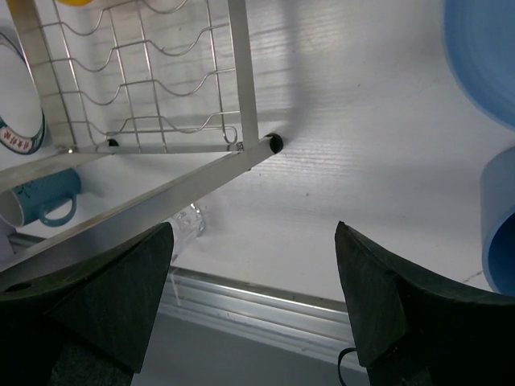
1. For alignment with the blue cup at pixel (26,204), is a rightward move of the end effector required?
No
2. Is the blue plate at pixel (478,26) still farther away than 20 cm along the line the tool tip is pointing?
No
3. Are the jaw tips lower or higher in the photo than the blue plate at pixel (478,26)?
Lower
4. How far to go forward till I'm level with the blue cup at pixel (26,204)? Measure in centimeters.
18.9 cm
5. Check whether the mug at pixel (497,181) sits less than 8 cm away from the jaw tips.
No
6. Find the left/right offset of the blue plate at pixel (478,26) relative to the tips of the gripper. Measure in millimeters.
162 mm to the right
